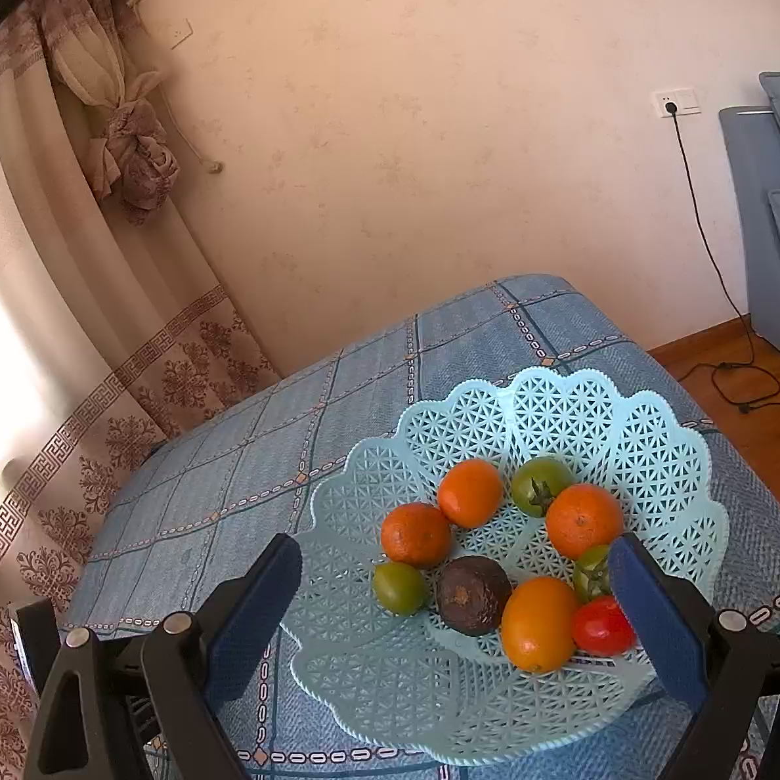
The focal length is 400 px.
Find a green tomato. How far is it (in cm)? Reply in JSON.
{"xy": [541, 478], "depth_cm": 20.5}
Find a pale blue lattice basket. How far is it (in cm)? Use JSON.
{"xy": [410, 683], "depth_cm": 15.6}
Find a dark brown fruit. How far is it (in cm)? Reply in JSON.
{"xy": [472, 585], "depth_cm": 17.3}
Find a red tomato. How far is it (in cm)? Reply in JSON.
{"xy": [603, 629], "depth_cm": 12.6}
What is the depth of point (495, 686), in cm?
15.1
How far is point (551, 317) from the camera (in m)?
0.39
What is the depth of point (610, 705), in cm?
9.5
